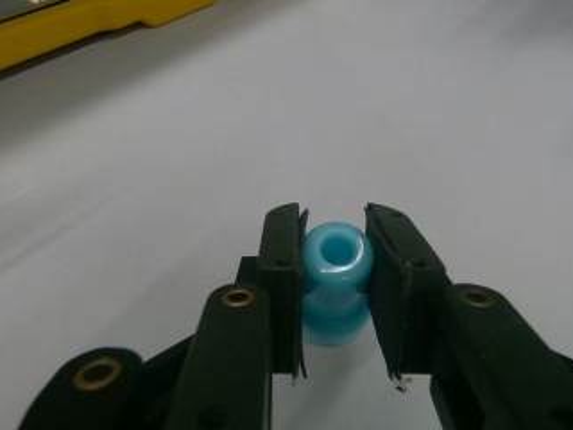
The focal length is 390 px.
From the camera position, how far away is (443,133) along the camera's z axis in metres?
0.200

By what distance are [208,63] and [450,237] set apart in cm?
16.3

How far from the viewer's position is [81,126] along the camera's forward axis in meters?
0.191

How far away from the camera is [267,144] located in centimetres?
18.9

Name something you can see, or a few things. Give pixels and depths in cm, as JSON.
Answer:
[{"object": "small blue bead", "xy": [335, 283], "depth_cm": 8.2}]

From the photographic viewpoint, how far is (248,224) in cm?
16.2

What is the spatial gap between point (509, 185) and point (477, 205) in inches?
0.89

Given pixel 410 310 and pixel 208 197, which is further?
pixel 208 197

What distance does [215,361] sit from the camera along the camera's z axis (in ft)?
0.183

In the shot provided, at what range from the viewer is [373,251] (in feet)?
0.278

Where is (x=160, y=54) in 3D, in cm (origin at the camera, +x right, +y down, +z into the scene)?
(-7.4, -9.4, 22.9)

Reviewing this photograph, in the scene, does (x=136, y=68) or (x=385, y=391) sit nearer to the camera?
(x=385, y=391)

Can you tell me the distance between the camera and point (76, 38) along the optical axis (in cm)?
21.7

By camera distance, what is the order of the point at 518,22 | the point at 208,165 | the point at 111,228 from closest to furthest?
1. the point at 111,228
2. the point at 208,165
3. the point at 518,22

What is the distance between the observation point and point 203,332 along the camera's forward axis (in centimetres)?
6.2

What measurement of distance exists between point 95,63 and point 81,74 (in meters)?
0.012

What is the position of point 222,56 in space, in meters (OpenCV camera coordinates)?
(-0.038, -0.094, 0.230)

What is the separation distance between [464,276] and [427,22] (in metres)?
0.197
